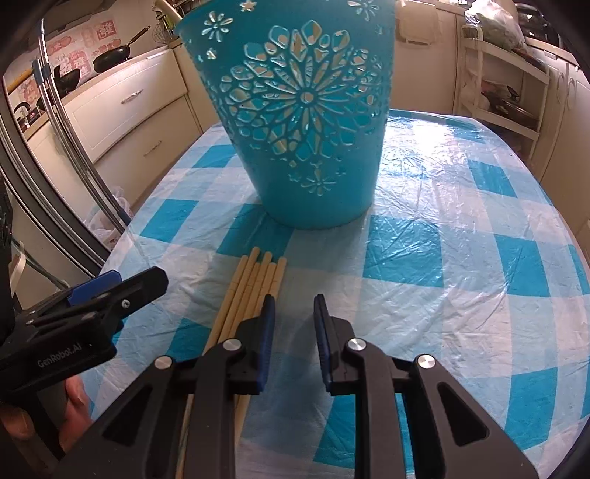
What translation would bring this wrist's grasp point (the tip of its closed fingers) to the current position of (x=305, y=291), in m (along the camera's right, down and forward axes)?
(0.006, -0.008, 0.019)

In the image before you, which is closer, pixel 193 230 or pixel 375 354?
pixel 375 354

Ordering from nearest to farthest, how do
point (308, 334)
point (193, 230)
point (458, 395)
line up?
point (458, 395) < point (308, 334) < point (193, 230)

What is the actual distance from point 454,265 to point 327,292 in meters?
0.097

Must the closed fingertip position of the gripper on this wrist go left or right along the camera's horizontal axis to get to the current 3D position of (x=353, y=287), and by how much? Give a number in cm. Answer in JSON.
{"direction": "right", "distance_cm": 3.7}

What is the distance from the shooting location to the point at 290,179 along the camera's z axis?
140 mm

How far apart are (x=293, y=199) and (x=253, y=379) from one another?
0.392 ft

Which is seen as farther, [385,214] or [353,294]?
[385,214]

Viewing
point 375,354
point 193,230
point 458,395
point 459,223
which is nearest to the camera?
point 458,395

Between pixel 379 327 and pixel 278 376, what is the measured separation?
6.7 cm

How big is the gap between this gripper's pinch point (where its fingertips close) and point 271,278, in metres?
0.035

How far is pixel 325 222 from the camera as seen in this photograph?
0.170 m

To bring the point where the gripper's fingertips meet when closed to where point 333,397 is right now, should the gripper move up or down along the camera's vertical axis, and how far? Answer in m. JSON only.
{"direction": "down", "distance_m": 0.045}

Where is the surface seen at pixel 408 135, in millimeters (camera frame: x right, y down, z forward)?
(151, -152, 248)

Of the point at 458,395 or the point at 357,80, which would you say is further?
the point at 357,80

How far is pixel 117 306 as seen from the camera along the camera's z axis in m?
0.077

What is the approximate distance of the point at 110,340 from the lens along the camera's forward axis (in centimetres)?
6.5

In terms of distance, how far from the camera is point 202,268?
0.174 metres

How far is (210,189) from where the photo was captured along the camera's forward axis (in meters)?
0.238

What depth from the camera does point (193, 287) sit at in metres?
0.164

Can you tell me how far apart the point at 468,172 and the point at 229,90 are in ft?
0.824

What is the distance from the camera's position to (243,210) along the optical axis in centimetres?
20.6

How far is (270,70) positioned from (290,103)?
0.066 ft

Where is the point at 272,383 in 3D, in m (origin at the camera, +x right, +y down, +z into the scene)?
(-0.013, 0.078, 0.115)

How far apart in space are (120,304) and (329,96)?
0.141 meters

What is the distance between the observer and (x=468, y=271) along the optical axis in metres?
0.132

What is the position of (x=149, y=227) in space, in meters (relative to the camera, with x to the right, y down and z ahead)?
(-0.165, -0.024, 0.220)
